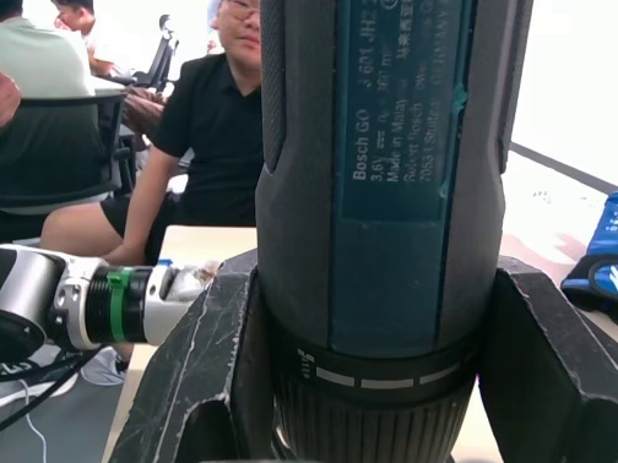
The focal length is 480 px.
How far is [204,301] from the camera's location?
0.240 feet

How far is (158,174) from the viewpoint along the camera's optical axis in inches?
42.74

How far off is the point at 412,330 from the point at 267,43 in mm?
44

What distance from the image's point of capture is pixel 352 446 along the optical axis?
0.265 ft

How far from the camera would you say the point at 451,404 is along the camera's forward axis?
0.262 ft

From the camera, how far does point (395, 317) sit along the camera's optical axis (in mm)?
68

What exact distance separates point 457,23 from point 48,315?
0.34 metres

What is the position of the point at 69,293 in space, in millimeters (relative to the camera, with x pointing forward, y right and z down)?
(328, -155, 40)

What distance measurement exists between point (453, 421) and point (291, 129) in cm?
5.7

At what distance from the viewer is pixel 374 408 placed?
7.5 centimetres

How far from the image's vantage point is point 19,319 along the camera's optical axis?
30.8cm

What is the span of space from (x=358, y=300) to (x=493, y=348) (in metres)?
0.03

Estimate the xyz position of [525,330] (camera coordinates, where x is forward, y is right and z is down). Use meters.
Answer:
(0.066, 0.030, 0.014)

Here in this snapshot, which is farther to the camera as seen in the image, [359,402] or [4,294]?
[4,294]

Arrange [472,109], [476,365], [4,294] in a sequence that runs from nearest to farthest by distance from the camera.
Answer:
[472,109] → [476,365] → [4,294]

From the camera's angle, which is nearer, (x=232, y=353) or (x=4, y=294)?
(x=232, y=353)

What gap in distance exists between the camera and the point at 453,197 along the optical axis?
6.1cm

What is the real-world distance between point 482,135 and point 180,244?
0.64 metres

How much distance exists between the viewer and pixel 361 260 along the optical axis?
6.4 centimetres

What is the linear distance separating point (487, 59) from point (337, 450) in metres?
0.07

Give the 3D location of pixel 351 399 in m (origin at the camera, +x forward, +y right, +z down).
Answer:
(0.075, 0.007, 0.026)

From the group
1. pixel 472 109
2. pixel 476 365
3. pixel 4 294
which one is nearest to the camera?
pixel 472 109

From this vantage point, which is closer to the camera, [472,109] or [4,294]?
[472,109]
